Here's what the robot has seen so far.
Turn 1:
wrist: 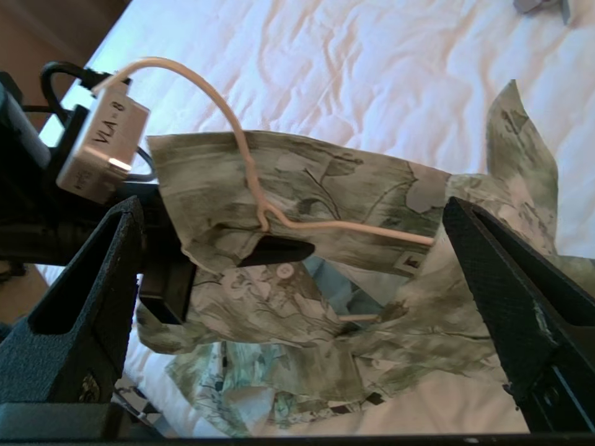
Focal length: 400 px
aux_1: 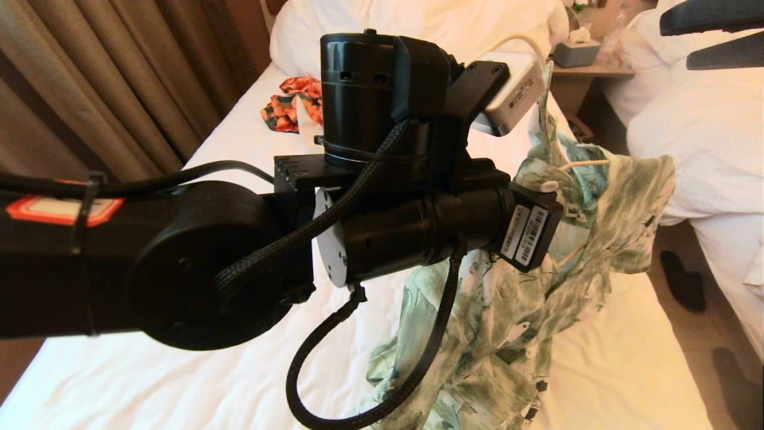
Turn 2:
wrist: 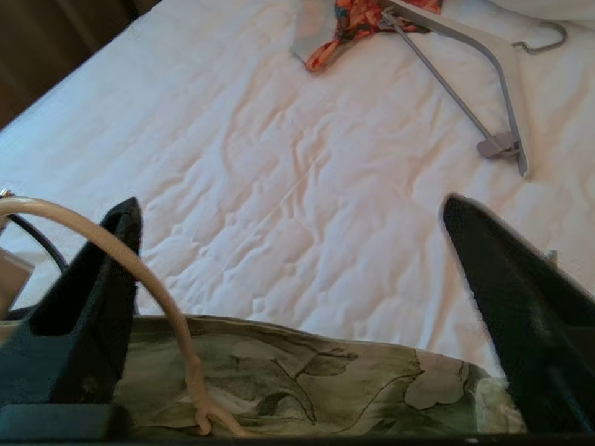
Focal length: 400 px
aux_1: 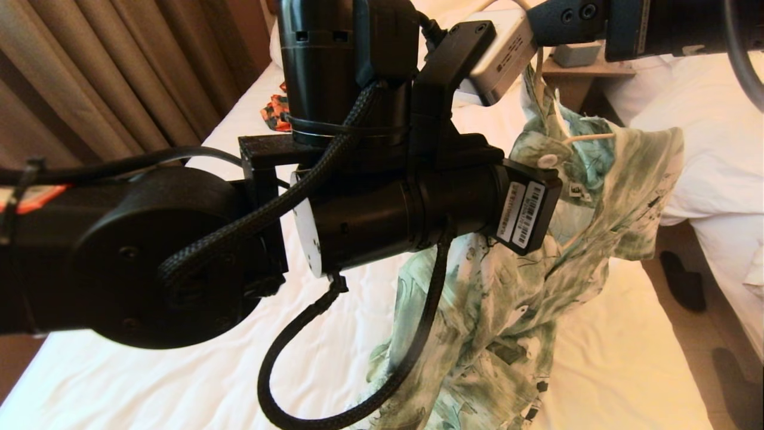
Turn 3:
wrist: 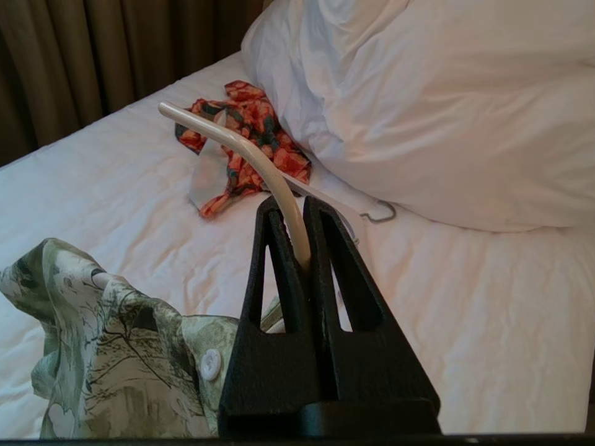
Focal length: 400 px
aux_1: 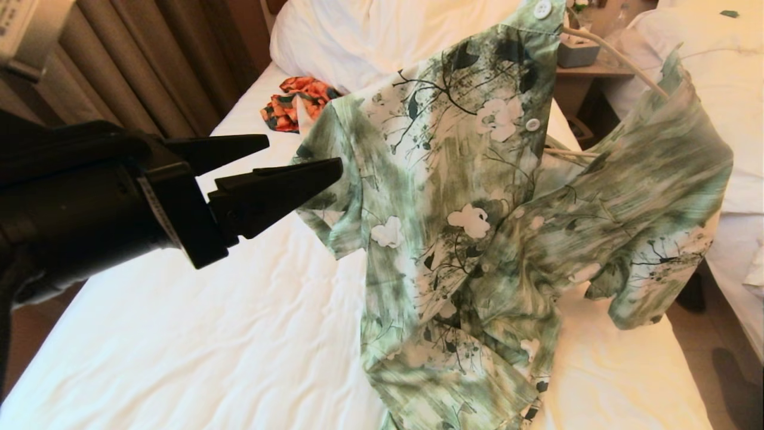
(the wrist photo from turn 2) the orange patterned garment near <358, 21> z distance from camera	722 mm
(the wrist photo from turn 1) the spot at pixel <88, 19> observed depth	1475 mm
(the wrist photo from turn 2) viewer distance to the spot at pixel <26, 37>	1299 mm
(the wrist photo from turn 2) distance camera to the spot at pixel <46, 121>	751 mm
